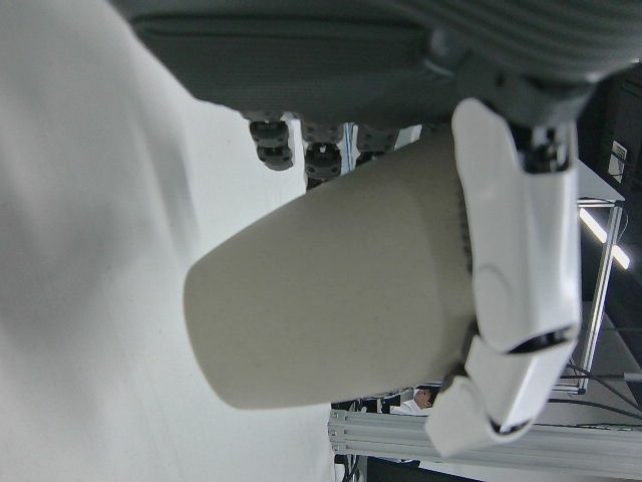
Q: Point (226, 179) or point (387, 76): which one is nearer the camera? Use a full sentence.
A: Comparing point (226, 179) and point (387, 76), the smaller distance from the camera belongs to point (387, 76).
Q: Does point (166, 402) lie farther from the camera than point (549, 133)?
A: Yep
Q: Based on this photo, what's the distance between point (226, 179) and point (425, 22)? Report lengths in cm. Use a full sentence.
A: Between point (226, 179) and point (425, 22), the distance is 28.2 cm.
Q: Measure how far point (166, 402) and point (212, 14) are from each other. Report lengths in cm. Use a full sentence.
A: Point (166, 402) and point (212, 14) are 23.3 cm apart.
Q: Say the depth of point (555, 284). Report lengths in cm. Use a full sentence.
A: The camera is separated from point (555, 284) by 8.0 cm.
